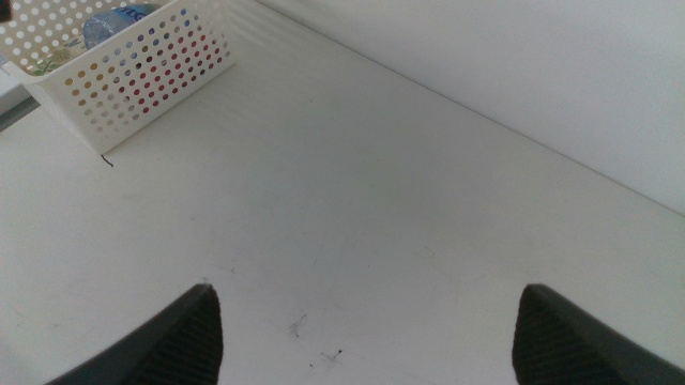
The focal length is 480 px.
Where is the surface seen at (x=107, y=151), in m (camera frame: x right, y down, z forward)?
(-0.302, -0.053, 0.626)

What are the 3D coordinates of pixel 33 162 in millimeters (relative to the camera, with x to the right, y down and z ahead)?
(-396, -39, 625)

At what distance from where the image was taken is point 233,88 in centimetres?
68.9

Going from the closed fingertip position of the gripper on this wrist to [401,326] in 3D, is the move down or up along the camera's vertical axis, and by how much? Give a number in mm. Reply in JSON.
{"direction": "down", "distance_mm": 108}

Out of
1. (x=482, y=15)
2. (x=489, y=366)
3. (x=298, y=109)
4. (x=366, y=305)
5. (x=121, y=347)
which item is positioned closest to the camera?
(x=121, y=347)

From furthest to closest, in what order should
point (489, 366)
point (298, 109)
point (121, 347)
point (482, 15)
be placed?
point (298, 109), point (482, 15), point (489, 366), point (121, 347)

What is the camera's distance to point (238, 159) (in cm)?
61.9

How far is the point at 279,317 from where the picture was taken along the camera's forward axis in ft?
1.669

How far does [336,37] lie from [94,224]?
16.92 inches

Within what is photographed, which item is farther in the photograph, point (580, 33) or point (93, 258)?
point (93, 258)

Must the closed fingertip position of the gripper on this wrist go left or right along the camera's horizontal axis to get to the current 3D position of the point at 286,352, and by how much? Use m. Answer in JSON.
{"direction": "left", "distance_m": 0.063}

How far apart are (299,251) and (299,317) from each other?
0.075m

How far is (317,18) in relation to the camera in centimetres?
74.2

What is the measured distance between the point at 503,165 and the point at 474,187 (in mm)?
55

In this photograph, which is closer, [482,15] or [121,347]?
[121,347]

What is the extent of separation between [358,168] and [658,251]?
0.355 metres

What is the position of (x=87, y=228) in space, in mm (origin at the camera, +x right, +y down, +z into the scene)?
(-299, 42, 571)

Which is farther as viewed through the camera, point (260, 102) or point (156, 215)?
point (260, 102)

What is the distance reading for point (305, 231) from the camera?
562 millimetres

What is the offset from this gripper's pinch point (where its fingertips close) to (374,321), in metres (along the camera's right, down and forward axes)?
(0.027, 0.103, 0.387)

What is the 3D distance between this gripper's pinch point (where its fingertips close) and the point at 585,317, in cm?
4.8

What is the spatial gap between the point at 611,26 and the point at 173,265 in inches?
20.14

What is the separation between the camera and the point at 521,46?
545 mm

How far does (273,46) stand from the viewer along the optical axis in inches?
29.01

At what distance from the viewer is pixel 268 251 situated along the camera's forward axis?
21.62 inches

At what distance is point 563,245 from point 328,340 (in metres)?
0.287

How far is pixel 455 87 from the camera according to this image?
25.82 inches
